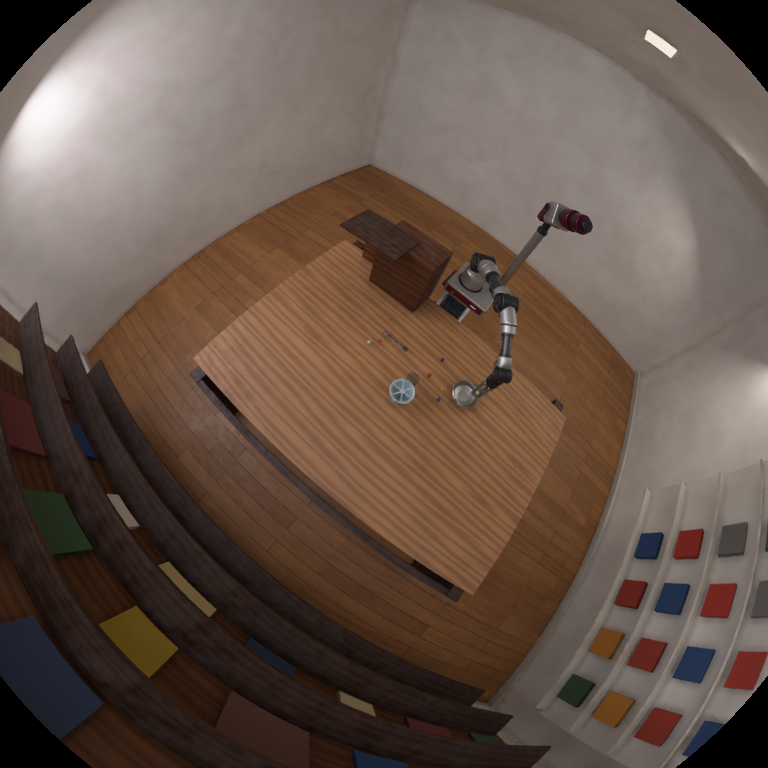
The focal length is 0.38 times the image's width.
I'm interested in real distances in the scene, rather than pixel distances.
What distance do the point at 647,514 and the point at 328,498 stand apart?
281.2cm

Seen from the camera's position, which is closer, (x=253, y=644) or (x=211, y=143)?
(x=253, y=644)

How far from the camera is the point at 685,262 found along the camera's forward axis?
1803mm

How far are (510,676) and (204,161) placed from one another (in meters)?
5.643

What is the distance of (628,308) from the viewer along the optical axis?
2.794 meters

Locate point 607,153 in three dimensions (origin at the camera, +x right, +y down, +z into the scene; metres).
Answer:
(2.348, -2.421, 1.696)

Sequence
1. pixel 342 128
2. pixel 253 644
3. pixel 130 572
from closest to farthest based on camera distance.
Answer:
pixel 130 572
pixel 253 644
pixel 342 128

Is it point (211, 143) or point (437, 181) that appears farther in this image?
point (437, 181)

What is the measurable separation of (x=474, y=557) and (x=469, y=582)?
0.473 feet

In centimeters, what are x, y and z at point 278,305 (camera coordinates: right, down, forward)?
(-62.2, -46.3, 159.6)

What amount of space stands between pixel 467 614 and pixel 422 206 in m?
4.664

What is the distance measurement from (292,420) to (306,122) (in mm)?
3272

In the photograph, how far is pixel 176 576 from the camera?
76.5 cm

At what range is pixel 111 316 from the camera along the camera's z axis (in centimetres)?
196.9

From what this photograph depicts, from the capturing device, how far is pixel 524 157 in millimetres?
2386

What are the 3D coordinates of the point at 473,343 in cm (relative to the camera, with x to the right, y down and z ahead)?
(56.6, -25.6, 176.8)

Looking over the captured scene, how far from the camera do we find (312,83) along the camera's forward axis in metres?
1.804

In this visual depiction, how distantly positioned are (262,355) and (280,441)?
1.570ft

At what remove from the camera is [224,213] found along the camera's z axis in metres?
2.460

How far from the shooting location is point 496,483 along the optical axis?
1.464 m

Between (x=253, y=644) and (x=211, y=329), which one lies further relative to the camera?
(x=211, y=329)

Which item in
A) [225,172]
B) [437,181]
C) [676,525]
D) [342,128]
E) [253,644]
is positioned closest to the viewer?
[253,644]

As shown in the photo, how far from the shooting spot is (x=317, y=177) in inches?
124.80
